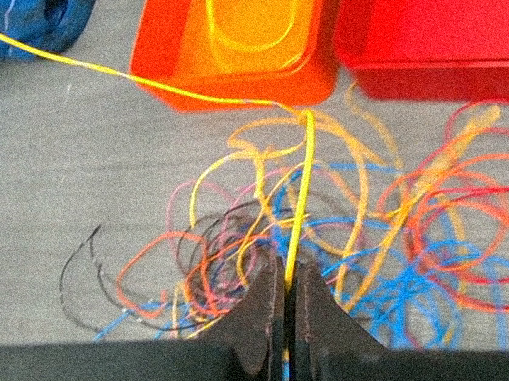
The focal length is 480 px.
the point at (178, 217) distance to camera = 45.1 centimeters
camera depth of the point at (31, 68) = 64.7 centimeters
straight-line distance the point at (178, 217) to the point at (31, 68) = 34.2 centimeters
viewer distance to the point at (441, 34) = 36.6 centimeters
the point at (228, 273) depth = 39.9 centimeters
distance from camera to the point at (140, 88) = 53.1 centimeters
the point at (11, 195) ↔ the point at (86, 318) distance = 20.6 centimeters
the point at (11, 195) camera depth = 59.0 centimeters
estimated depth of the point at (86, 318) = 47.3 centimeters
